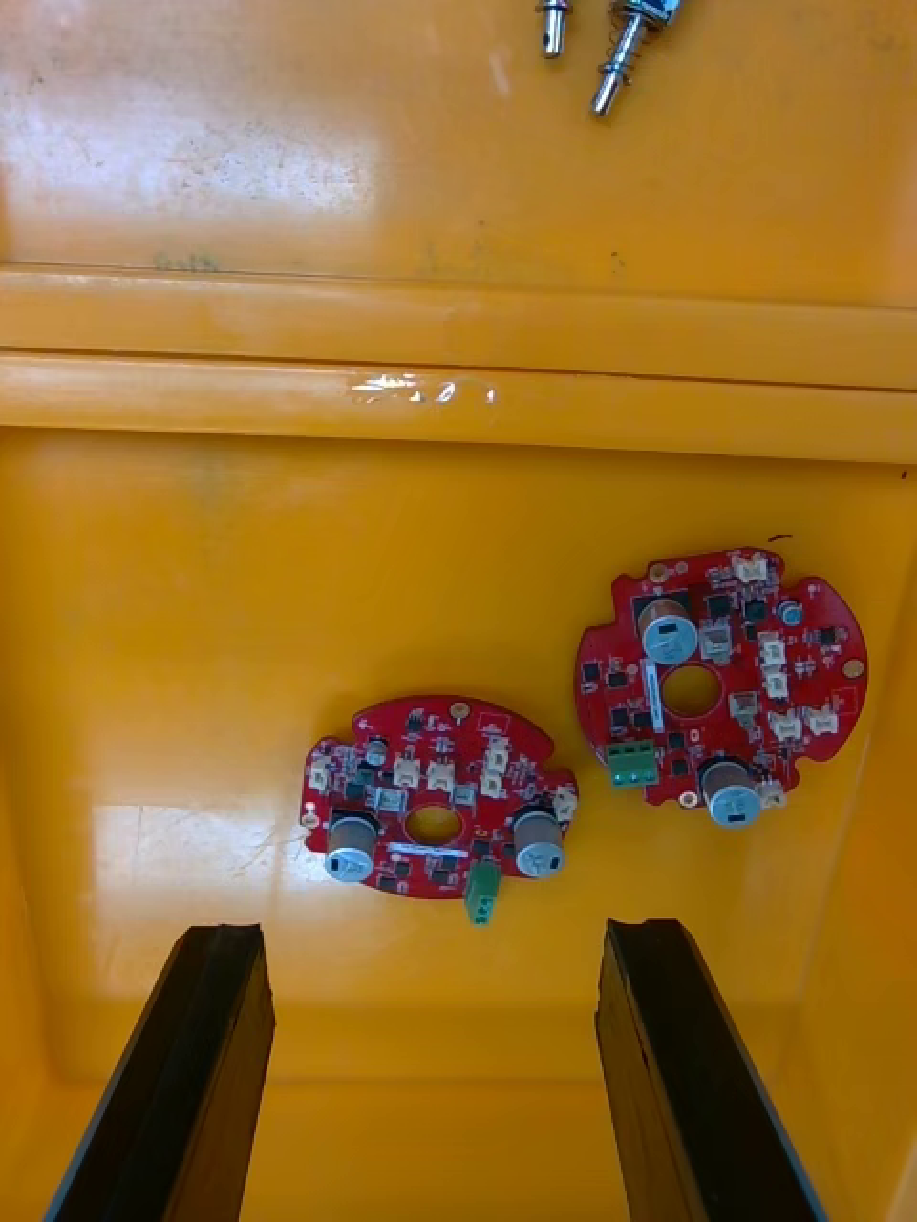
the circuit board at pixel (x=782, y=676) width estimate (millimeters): 84
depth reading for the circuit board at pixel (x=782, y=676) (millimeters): 233
